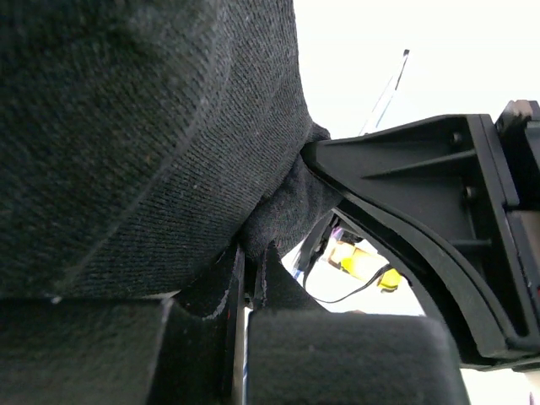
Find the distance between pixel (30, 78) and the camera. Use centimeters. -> 4.6
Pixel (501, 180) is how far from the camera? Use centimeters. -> 12.9
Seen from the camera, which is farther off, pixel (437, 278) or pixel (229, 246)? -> pixel (437, 278)
